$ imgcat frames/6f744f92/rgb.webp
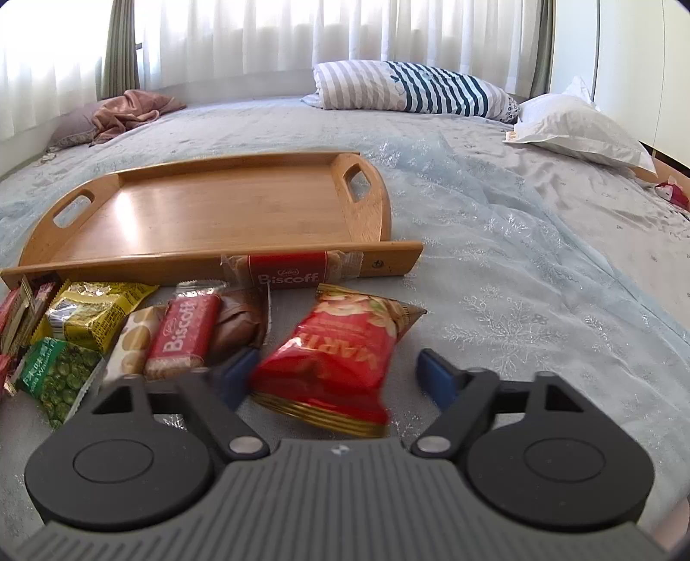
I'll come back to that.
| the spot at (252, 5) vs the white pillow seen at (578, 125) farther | the spot at (252, 5) |
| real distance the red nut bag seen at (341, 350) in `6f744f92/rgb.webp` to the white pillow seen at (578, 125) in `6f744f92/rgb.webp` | 39.3 inches |
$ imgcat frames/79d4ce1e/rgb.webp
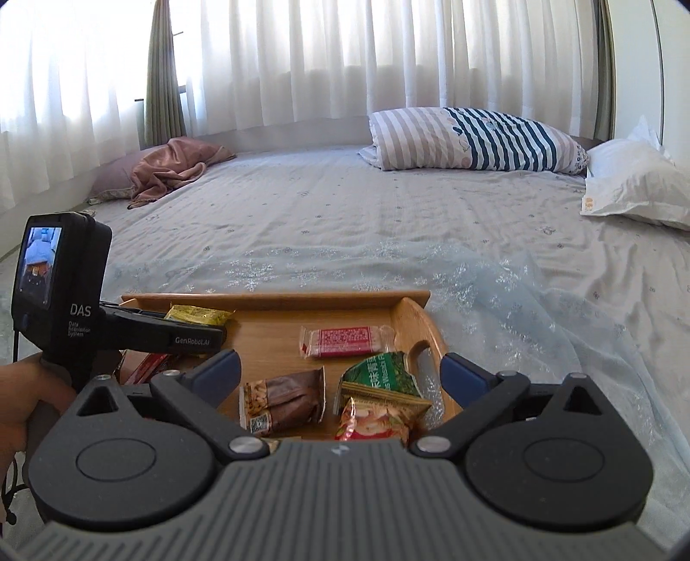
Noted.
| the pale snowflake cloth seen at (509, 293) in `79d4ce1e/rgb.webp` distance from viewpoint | 12.3 inches |
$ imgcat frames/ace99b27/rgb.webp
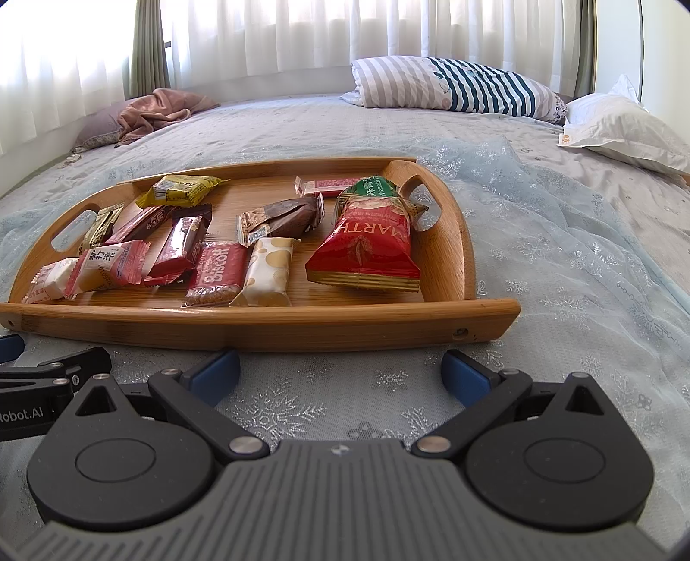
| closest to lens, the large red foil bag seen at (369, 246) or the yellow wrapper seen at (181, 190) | the large red foil bag |
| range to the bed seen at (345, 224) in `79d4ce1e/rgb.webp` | 22.5 inches |
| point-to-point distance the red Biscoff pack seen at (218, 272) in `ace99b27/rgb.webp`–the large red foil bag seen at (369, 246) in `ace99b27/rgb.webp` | 3.6 inches |
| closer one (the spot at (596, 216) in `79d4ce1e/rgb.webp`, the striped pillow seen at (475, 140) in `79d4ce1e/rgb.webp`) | the spot at (596, 216) in `79d4ce1e/rgb.webp` |
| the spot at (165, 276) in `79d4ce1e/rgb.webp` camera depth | 16.6 inches |
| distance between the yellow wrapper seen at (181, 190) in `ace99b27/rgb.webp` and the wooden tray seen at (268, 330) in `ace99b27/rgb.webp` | 8.3 inches |
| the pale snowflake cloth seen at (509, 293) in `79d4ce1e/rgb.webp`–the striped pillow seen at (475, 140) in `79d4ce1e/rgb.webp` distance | 34.7 inches |
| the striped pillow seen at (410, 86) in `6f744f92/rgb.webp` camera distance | 42.4 inches |
